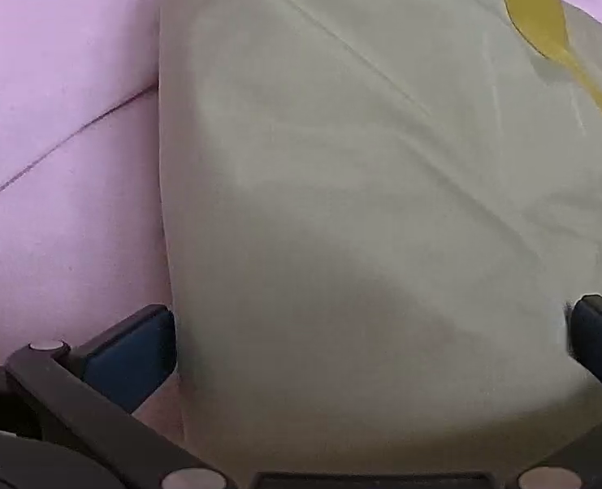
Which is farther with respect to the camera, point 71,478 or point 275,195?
point 275,195

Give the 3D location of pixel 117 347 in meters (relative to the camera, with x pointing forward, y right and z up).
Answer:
(0.117, -0.037, -0.021)

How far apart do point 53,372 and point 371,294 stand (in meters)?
0.066

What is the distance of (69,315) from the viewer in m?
0.189

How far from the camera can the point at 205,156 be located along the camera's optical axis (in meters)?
0.138

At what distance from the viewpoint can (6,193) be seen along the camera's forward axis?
0.208 meters

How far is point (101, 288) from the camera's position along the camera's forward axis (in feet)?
0.654

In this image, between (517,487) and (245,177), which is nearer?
(517,487)

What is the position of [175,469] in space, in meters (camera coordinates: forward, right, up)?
(0.068, -0.015, -0.027)

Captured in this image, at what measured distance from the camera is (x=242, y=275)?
13.3 centimetres

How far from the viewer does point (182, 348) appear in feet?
0.457

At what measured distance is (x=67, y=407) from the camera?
3.19 inches

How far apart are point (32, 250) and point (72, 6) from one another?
0.435 ft

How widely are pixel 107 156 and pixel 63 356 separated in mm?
146

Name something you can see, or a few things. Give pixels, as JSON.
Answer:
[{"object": "beige garment", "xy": [367, 131]}]

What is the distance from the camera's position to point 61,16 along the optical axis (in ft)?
0.847
